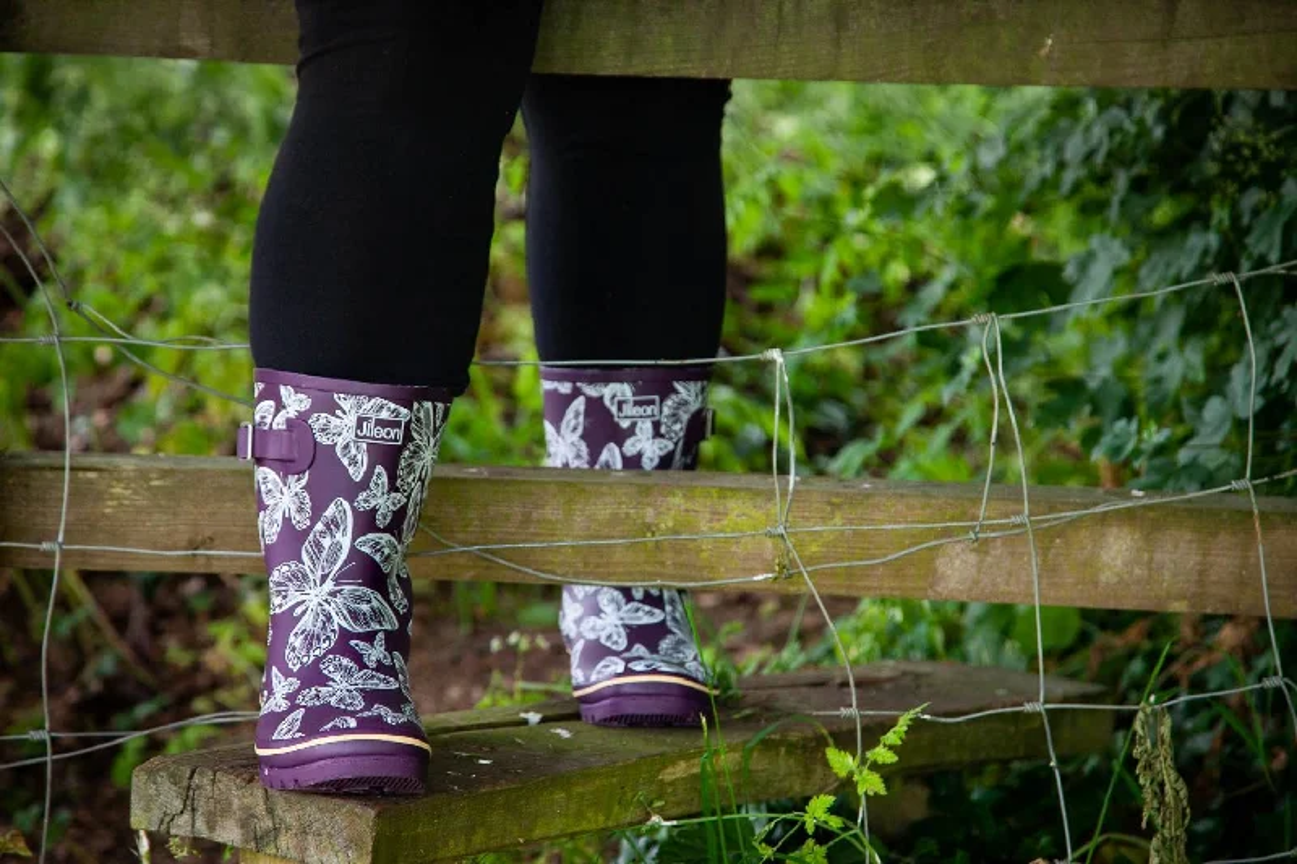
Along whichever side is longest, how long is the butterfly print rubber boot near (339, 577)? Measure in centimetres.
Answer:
Around 29.3 cm, longest side.
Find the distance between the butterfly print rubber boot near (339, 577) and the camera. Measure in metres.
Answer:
1.658 m, roughly.
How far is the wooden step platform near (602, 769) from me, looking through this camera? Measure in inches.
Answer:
I'd estimate 70.8 in.
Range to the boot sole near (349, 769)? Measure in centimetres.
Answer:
About 162.4 cm from the camera.
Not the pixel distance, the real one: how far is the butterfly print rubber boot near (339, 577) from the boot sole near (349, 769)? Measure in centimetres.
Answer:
Around 13.6 cm.
